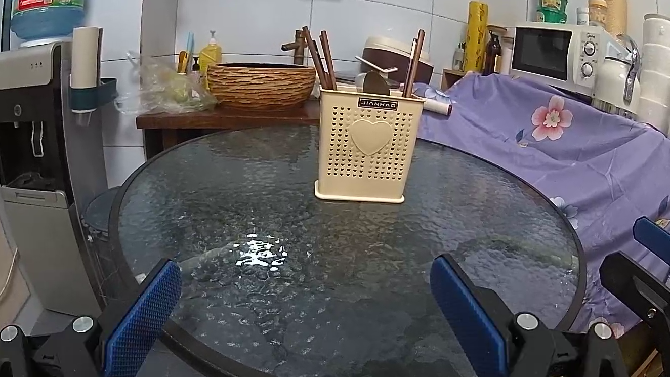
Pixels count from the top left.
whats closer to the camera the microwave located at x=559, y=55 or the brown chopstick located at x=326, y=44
The brown chopstick
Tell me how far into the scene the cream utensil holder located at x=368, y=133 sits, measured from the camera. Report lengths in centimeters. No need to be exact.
Approx. 40 cm
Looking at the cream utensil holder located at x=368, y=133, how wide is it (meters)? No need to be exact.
Approx. 0.13 m
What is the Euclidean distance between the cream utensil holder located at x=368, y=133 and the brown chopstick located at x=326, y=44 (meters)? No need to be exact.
Approx. 0.15 m
